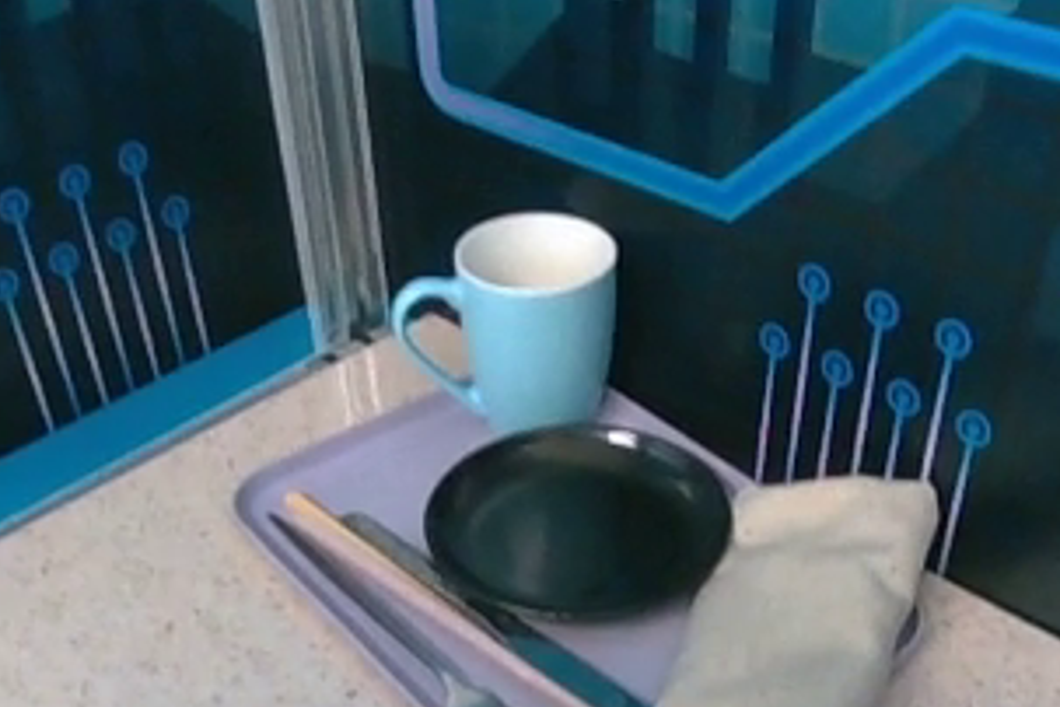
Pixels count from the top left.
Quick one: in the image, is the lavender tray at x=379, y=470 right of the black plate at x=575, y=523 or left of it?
Left.

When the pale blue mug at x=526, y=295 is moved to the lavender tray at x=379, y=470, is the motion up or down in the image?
Down.

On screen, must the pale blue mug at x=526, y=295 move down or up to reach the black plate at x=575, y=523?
Down.

